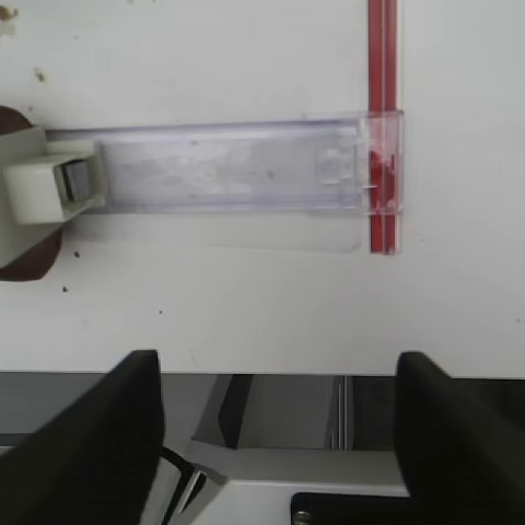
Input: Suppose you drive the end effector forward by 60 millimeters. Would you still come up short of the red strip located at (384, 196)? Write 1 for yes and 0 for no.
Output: 1
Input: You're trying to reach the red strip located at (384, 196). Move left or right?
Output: The red strip located at (384, 196)? right.
